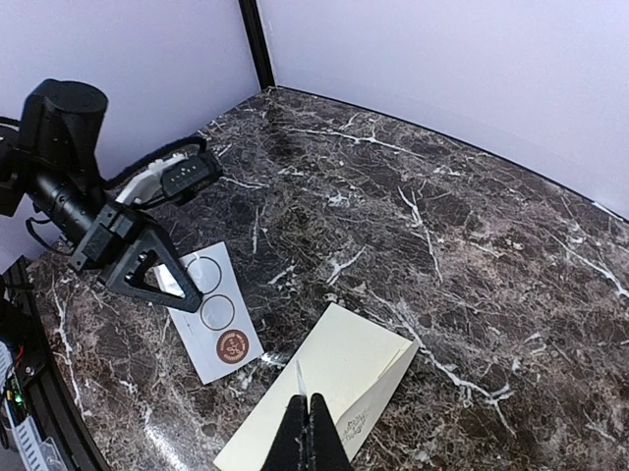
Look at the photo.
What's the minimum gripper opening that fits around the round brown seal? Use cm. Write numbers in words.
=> three centimetres
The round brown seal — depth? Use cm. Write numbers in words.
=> twenty-seven centimetres
